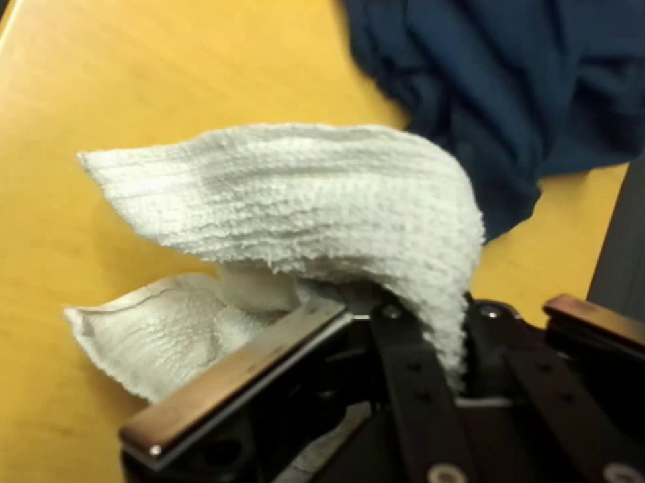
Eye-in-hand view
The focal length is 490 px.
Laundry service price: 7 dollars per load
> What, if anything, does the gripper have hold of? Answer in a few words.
A white cloth
> depth of the surface at (603, 452)
I need it in centimeters. Answer in JSON.
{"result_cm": 7.8}
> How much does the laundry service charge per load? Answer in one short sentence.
The laundry service charges 7 dollars per load.
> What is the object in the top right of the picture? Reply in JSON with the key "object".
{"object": "dark blue cloth"}
> Measure how much further back the surface at (555, 35) is relative to the towel at (304, 194). I need it in centimeters. Answer in JSON.
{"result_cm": 12.9}
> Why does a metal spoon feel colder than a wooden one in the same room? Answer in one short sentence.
Metal conducts heat away from your hand faster than wood does.
> Give the depth of the surface at (240, 392) relative to the camera. I need it in centimeters. Answer in JSON.
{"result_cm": 9.4}
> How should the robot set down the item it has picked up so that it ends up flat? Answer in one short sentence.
Lower it slowly while drawing it sideways so it spreads out without bunching up.
